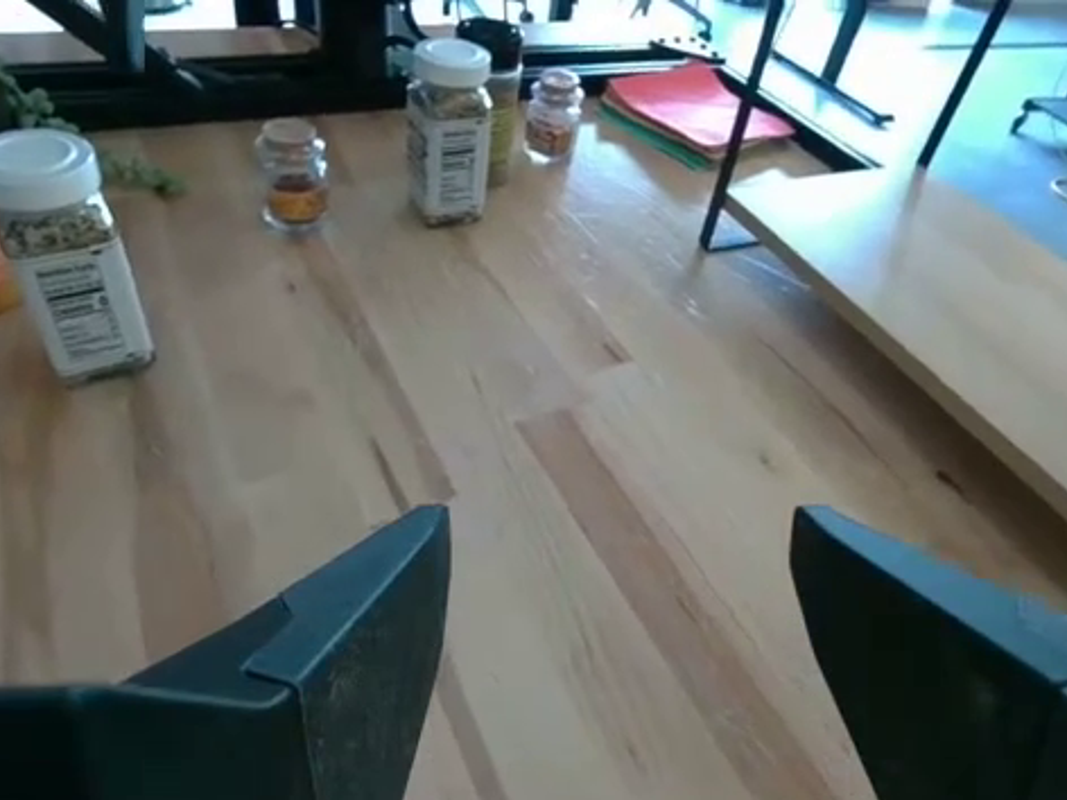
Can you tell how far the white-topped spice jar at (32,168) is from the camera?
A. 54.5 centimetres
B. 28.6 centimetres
B. 28.6 centimetres
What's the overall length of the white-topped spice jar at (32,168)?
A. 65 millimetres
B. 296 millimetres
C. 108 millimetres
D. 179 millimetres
C. 108 millimetres
